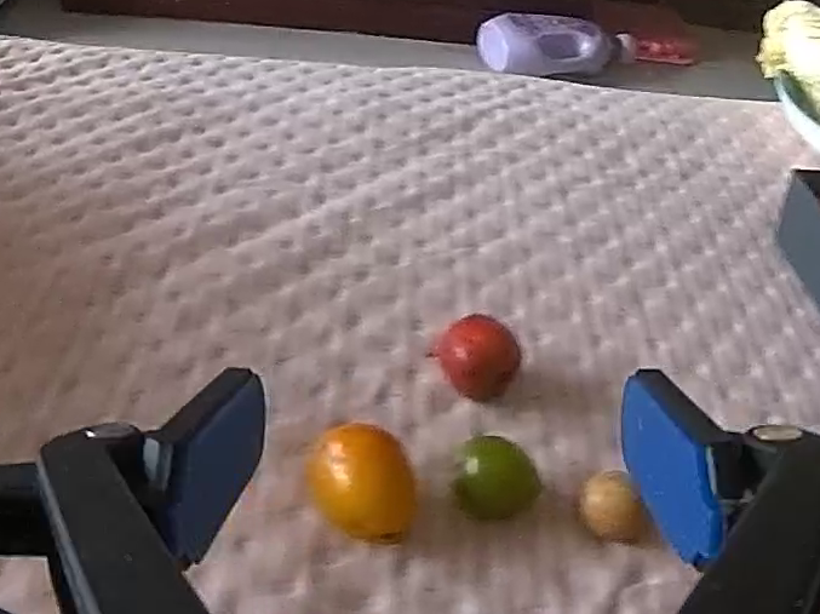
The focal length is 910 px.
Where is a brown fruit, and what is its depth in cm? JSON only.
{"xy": [609, 504], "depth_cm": 27.7}
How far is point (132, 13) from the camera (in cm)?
186.5
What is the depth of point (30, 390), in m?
0.305
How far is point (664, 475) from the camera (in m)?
0.123
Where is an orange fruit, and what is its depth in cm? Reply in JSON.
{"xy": [359, 478], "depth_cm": 26.5}
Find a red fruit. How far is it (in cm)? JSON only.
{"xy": [477, 356], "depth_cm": 32.9}
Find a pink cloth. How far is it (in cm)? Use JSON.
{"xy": [204, 244], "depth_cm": 40.3}
